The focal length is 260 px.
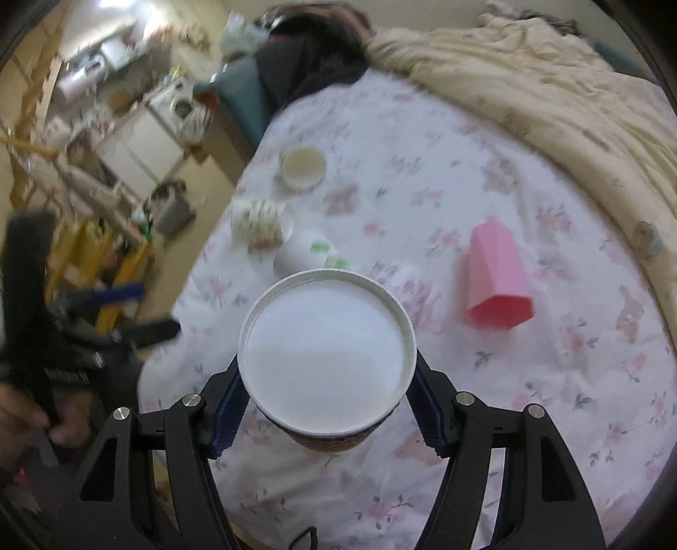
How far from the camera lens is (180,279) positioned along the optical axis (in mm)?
1201

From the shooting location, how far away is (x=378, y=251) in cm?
30.0

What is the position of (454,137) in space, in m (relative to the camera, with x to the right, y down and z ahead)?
(0.220, -0.250, 0.366)

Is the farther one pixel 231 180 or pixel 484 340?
pixel 231 180

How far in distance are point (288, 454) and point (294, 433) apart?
0.19 meters

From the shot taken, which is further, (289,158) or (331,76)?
(331,76)

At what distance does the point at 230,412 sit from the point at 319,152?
14.84 inches

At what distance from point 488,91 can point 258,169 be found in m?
0.47

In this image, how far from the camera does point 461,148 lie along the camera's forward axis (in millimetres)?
348

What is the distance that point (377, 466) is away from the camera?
0.18m

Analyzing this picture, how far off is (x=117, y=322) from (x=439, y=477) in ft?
5.21

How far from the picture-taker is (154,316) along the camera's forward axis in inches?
44.97

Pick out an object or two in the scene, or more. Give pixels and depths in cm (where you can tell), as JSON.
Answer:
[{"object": "bed", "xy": [550, 367]}, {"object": "red cup", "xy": [499, 279], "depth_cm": 17.9}]

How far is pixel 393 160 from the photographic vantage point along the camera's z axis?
0.37m

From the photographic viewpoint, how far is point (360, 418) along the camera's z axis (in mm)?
66

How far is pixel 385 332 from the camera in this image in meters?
0.08

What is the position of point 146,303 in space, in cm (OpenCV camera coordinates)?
(-103.3, 12.9, 121.7)
